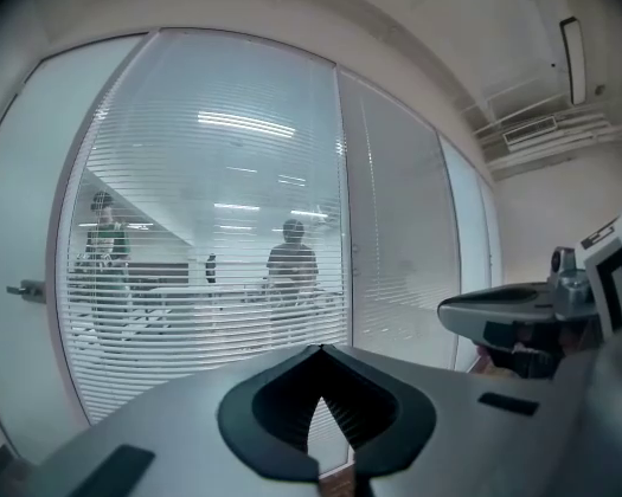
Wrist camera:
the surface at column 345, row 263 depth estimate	0.668 metres
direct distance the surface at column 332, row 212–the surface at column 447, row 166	1.300 metres
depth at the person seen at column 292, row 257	0.589 metres
